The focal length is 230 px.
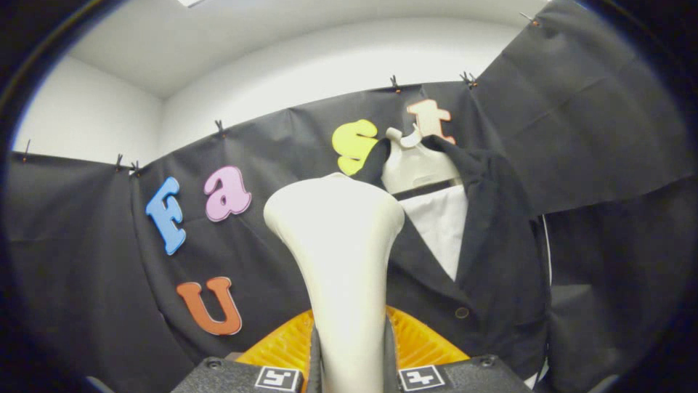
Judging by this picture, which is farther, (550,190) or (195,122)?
(195,122)

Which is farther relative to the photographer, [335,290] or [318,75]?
[318,75]

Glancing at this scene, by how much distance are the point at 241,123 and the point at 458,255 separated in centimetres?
93.2

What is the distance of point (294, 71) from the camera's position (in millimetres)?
937

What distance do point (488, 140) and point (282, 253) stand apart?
100.0 cm

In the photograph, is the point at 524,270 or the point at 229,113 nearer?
the point at 524,270

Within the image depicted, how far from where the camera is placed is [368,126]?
33.96 inches

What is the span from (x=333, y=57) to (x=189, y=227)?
1087mm

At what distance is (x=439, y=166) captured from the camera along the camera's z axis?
0.374 metres

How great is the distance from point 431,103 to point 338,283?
1.019 m

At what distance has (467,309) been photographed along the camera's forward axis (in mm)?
267

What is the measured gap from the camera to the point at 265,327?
0.690m

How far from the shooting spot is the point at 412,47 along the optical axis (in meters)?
0.954

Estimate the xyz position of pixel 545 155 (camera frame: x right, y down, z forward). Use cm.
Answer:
(69.4, -18.6, 59.9)

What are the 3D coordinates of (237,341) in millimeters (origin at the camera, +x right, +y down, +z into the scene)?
(-449, 640, 668)

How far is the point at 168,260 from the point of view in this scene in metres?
0.724

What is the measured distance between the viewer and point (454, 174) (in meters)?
0.363
